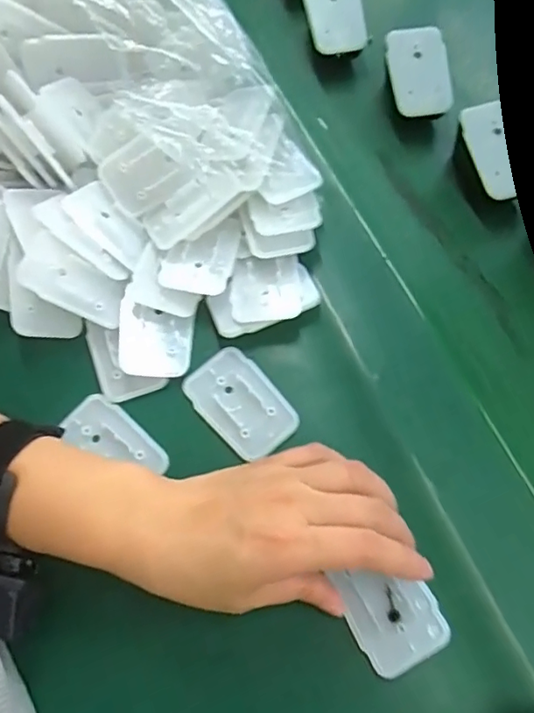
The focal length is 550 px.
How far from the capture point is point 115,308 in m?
0.355

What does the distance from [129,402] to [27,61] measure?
0.239m

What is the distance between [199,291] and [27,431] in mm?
134

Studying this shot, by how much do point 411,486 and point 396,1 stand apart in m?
0.428

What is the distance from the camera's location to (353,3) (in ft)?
1.369

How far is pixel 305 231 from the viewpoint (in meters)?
0.351

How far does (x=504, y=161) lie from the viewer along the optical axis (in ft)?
1.201

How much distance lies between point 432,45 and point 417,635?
0.391m

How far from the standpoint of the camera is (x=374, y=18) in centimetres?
45.2

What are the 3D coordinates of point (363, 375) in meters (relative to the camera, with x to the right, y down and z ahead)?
(0.059, 0.011, 0.334)

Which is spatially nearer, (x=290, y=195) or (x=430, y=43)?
(x=290, y=195)

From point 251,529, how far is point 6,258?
0.779 ft

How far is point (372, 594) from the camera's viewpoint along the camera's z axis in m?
0.292

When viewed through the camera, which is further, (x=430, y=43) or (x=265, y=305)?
(x=430, y=43)

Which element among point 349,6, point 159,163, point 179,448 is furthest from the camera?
point 349,6

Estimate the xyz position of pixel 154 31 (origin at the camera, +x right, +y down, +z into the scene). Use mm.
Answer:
(-73, -210, 355)

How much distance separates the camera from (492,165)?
1.193ft

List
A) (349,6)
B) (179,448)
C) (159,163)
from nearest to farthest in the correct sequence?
(179,448) → (159,163) → (349,6)

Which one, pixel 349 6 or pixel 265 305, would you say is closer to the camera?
pixel 265 305

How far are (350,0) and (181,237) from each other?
0.234 metres

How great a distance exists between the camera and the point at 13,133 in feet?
1.158

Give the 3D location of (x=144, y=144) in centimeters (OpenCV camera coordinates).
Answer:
(-8.0, -13.8, 36.0)

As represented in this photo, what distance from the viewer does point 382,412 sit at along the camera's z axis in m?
0.326
